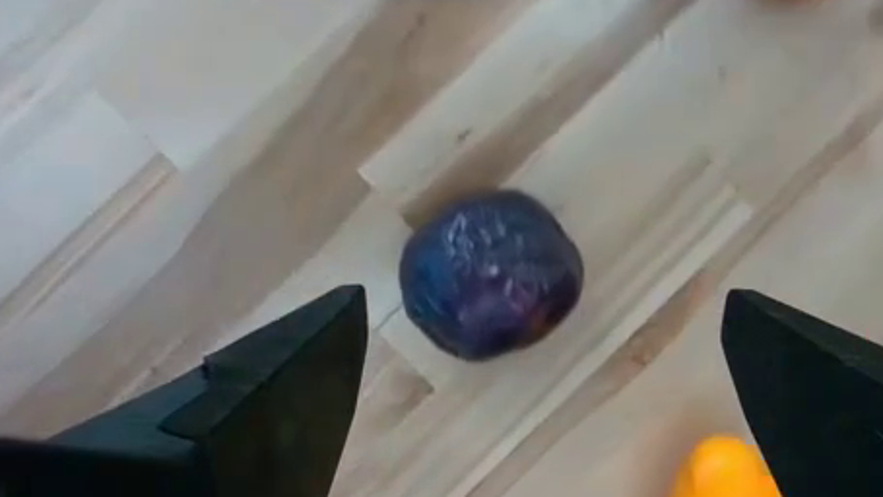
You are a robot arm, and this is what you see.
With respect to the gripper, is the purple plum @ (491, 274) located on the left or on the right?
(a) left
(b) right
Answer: a
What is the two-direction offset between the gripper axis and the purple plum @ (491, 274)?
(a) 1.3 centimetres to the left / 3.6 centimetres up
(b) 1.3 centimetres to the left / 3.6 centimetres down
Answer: b
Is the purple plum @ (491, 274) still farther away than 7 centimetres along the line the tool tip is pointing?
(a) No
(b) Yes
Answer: b
